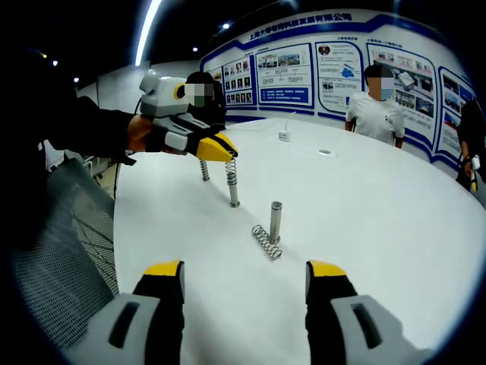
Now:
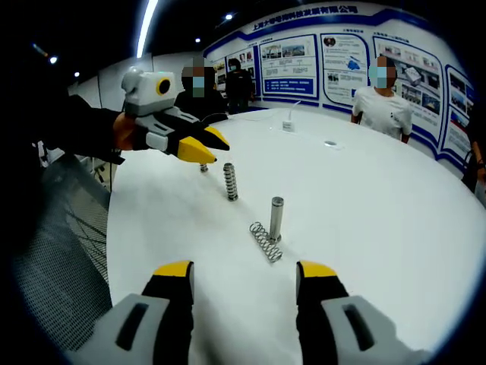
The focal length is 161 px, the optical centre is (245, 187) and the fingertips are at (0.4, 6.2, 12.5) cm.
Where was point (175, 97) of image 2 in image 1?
[188, 104]
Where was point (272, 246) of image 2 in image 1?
[272, 246]
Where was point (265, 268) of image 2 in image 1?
[266, 267]
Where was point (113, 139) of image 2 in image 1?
[126, 140]
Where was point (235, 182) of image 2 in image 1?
[236, 190]
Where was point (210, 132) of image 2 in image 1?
[220, 138]
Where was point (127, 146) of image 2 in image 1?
[140, 147]
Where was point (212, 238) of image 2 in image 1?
[216, 240]
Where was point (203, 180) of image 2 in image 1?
[206, 188]
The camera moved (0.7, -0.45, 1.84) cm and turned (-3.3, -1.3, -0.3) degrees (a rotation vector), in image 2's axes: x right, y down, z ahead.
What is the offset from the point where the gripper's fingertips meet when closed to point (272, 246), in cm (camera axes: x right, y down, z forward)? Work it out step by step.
Match in image 1: (272, 246)
Lens distortion: small
With the camera's turn undone = (272, 246) rotated by (3.3, 1.3, 0.3) degrees = (275, 236)
Shift in y = 236 - 246 = -10 px
Pixels from centre = 236 - 187 = 49 px
Depth = (focal length * move down - pixels from centre * move ahead) / shift = (161 * (-0.45) - 49 * 1.84) / (-10) = (-72.45 - 90.16) / (-10) = -162.61 / (-10) = 16.3 cm
Right of the camera ≈ 2.9 cm
Down from the camera ≈ 6.3 cm
From the fingertips = (right, down, depth) - fingertips = (2.9, 6.3, 16.3) - (0.4, 6.2, 12.5) = (2.5, 0.1, 3.8) cm
Between the fingers? no
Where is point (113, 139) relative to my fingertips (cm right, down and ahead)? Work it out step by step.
Match in image 1: (126, 140)
Lens distortion: too large to triangulate
Estimated depth ≈ 18.8 cm
Right of the camera ≈ -21.7 cm
Down from the camera ≈ -7.9 cm
From the fingertips = (right, down, depth) - fingertips = (-21.7, -7.9, 18.8) - (0.4, 6.2, 12.5) = (-22.1, -14.1, 6.3) cm
Between the fingers? no
